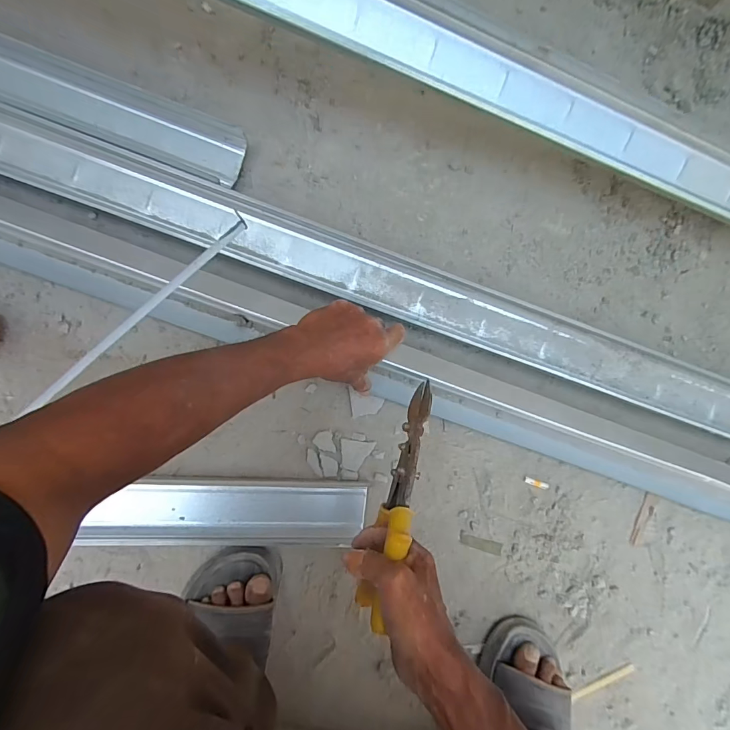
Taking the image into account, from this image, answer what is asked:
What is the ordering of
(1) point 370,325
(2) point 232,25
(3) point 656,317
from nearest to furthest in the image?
(1) point 370,325
(2) point 232,25
(3) point 656,317

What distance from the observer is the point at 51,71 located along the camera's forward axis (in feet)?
1.646

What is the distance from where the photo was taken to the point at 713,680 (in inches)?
23.03

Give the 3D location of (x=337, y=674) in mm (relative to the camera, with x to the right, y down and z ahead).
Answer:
(-35, 396, 515)

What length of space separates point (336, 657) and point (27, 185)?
0.704m

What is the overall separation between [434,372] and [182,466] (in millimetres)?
335

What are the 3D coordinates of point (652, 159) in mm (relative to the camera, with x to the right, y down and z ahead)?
(376, -269, 526)

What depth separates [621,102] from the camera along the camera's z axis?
48.8 centimetres

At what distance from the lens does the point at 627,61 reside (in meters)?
0.622

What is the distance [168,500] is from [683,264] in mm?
813

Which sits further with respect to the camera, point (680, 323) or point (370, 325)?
point (680, 323)

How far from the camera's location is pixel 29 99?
48.6 centimetres

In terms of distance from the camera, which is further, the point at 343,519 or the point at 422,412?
the point at 343,519

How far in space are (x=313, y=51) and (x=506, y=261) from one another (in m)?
0.392

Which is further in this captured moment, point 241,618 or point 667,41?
point 667,41

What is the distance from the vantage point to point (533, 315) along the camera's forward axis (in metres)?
0.544

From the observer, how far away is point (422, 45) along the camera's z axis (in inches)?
17.63

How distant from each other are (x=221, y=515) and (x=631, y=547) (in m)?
0.570

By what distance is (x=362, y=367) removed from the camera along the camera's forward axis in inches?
16.92

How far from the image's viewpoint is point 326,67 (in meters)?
0.554

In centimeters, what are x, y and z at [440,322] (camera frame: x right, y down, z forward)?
(10.0, -5.6, 53.4)

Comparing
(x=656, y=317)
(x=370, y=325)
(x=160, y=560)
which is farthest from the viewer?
(x=656, y=317)

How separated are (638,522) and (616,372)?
0.223 meters
